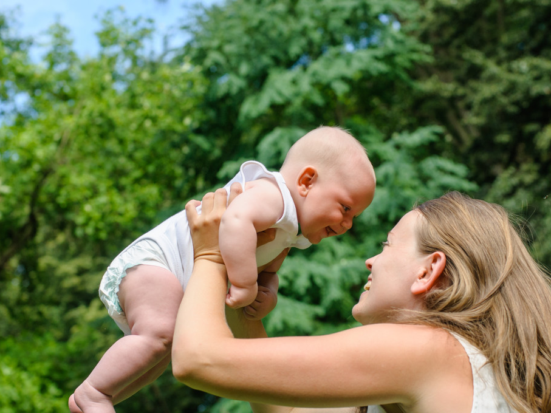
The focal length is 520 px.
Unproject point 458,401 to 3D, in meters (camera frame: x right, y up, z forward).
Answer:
(0.43, -0.46, 1.21)

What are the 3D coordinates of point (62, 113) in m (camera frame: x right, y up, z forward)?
(-3.77, 1.65, 9.24)

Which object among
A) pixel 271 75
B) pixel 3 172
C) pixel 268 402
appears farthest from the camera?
pixel 3 172

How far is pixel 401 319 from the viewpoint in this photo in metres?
1.38

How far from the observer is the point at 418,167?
709 cm

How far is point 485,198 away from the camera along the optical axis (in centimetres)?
881

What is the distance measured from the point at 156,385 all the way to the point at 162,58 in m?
6.96

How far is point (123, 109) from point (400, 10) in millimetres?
5032

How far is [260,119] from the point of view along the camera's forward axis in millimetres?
7901

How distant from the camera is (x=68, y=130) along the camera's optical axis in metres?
8.95

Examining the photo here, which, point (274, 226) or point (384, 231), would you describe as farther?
point (384, 231)

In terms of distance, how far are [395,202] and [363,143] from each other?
113 centimetres

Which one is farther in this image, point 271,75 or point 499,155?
point 499,155

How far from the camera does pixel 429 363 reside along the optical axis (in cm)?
121

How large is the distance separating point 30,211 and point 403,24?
780 centimetres

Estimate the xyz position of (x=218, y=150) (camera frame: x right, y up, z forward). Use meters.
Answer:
(-0.85, 0.83, 7.73)

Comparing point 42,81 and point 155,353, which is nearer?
point 155,353

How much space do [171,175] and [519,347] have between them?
8718mm

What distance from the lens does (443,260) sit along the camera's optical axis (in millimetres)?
1387

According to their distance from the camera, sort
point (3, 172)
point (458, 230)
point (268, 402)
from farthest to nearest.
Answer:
point (3, 172) → point (458, 230) → point (268, 402)

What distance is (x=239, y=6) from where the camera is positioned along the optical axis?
7.88 m

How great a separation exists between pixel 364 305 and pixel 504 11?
10.6 m

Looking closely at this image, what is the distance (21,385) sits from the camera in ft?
27.0
